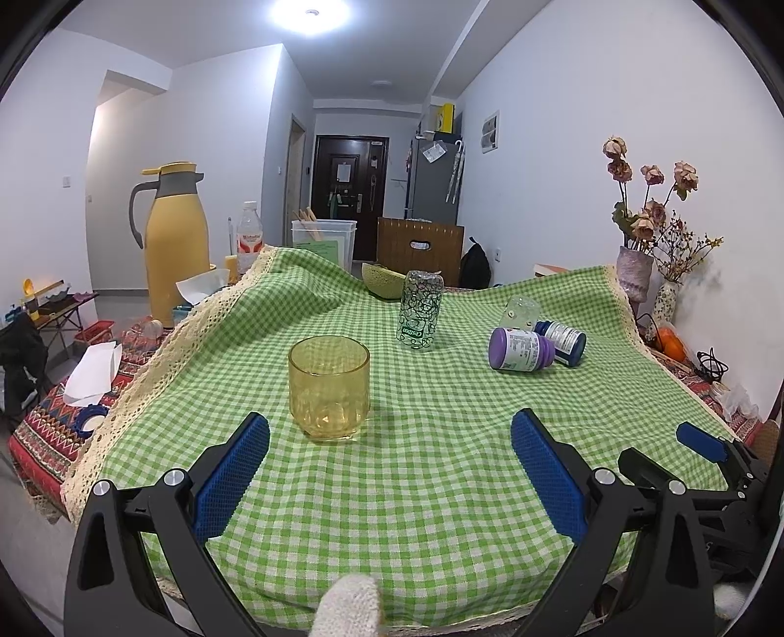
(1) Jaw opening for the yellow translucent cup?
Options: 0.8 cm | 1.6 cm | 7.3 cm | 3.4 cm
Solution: 7.3 cm
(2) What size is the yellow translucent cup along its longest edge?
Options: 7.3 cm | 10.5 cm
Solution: 10.5 cm
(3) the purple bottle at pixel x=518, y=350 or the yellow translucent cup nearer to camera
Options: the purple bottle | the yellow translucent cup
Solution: the yellow translucent cup
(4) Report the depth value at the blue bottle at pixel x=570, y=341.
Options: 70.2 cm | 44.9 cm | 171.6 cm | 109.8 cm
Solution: 44.9 cm
